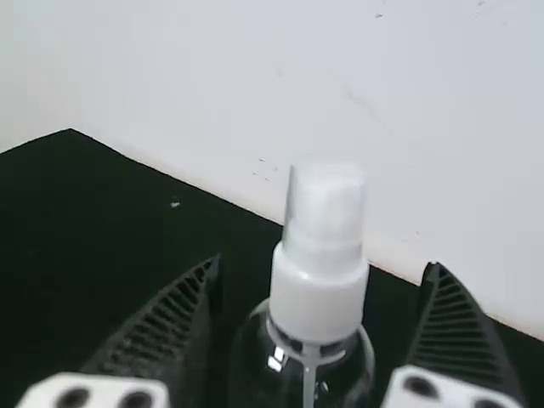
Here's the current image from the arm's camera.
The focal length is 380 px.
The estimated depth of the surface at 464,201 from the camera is 24 cm.
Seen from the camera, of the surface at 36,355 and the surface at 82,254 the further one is the surface at 82,254.
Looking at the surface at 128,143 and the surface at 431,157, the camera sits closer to the surface at 431,157.
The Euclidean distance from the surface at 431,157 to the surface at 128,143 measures 28 cm.
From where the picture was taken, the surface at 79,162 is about 34 cm away.
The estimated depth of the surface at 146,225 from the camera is 28 cm.
